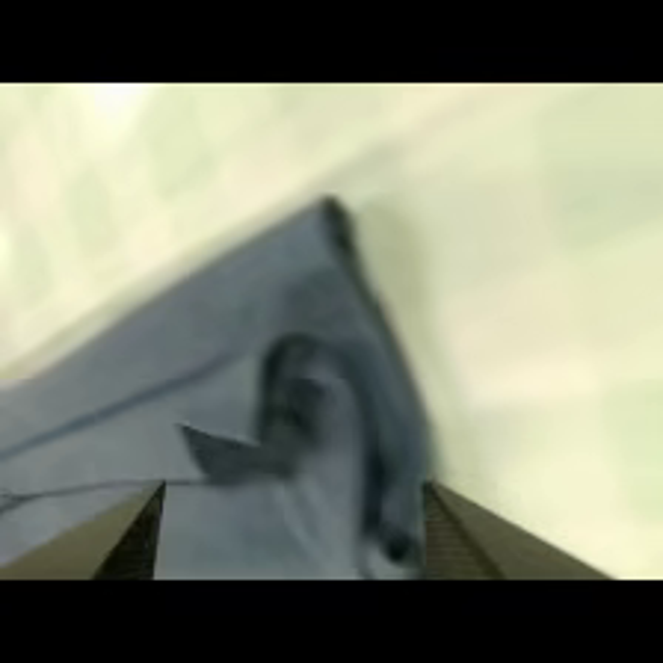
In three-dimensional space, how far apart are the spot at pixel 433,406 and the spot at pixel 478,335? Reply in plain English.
A string stretched from the spot at pixel 433,406 to the spot at pixel 478,335 would measure 32 mm.
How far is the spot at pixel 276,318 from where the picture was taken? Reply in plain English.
The distance between the lens and the spot at pixel 276,318 is 259 mm.
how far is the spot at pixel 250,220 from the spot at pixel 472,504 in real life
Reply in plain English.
A straight line from the spot at pixel 472,504 to the spot at pixel 250,220 would be 139 mm long.
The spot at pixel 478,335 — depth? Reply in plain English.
Relative to the camera, the spot at pixel 478,335 sits at a depth of 208 mm.
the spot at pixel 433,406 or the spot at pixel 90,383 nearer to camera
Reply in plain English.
Of the spot at pixel 433,406 and the spot at pixel 90,383, the shallower in depth is the spot at pixel 433,406.
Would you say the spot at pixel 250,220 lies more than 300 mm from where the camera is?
Nope.
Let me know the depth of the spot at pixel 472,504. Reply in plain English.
The image puts the spot at pixel 472,504 at a depth of 177 mm.
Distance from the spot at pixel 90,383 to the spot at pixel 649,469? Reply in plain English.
As the crow flies, the spot at pixel 649,469 to the spot at pixel 90,383 is 285 mm.
